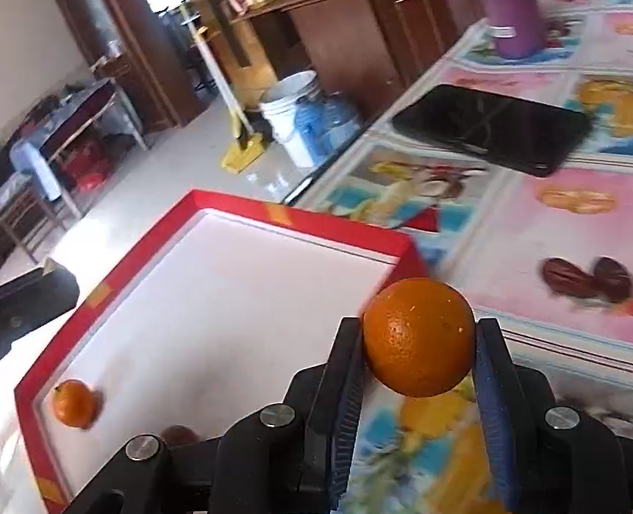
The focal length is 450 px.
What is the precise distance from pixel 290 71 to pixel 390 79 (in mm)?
772

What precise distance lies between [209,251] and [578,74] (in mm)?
373

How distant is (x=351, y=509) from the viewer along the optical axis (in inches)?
7.26

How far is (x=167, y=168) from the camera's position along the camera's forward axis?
3.00 meters

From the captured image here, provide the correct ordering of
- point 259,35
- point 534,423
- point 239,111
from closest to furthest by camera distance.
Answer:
point 534,423, point 259,35, point 239,111

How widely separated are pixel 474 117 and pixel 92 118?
3.61 meters

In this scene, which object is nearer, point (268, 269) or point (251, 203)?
point (268, 269)

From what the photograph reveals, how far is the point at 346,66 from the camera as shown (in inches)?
63.21

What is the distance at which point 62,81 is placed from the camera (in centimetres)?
419.9

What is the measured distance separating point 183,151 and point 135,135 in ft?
2.71

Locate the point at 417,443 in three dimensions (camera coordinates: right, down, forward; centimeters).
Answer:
(4.3, 8.8, 19.6)

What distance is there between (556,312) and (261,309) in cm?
17.8

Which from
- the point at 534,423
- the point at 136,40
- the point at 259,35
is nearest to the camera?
the point at 534,423

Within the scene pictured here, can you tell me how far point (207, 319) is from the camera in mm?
309

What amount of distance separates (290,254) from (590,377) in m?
0.21

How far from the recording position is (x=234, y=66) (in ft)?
7.36

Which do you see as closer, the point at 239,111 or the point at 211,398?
the point at 211,398

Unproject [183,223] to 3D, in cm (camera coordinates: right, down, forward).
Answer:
(-12.7, -2.9, 41.4)

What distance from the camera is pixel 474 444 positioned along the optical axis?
18.2 cm

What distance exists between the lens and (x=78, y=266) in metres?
2.58

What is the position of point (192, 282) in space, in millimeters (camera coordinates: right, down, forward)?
(-99, 21, 351)

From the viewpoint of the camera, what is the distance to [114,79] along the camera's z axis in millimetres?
3357
